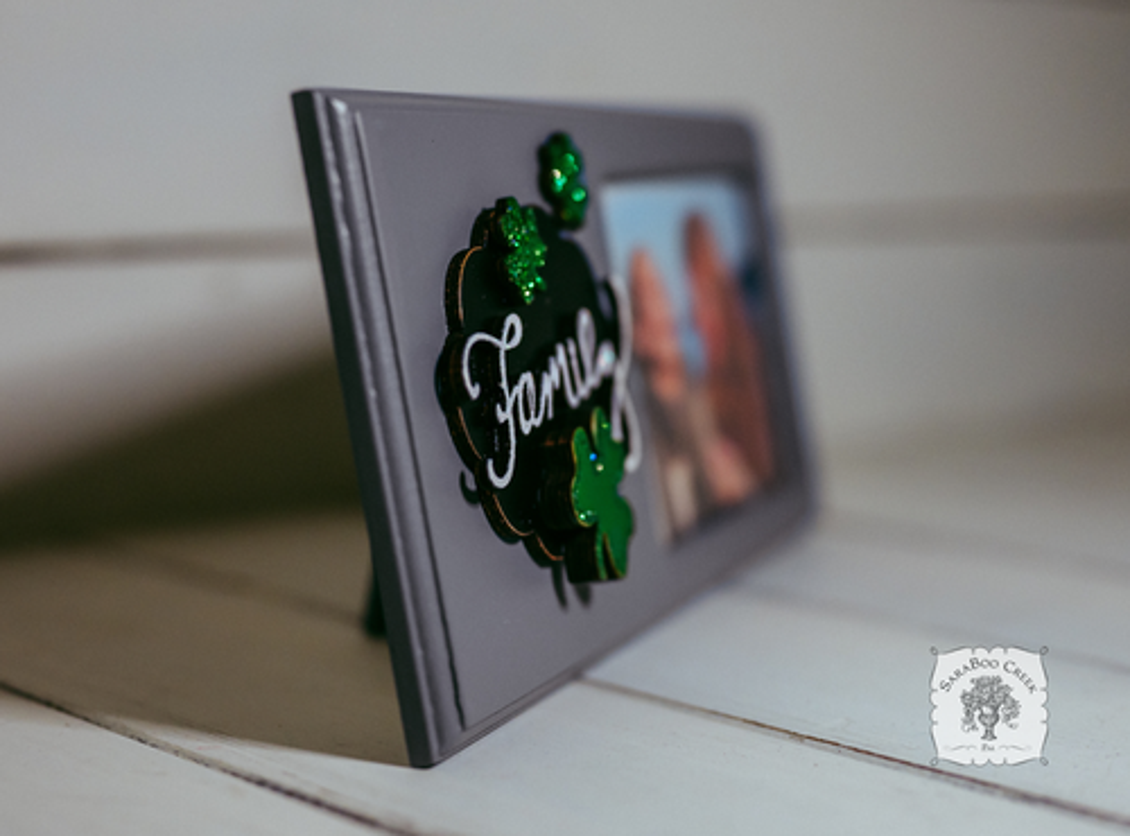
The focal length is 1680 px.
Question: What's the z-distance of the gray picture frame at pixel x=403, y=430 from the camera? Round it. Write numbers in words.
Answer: fifty-three centimetres

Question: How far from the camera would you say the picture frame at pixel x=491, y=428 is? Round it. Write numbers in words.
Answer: fifty-five centimetres

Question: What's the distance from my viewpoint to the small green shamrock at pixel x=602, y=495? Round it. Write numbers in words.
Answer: fifty-eight centimetres

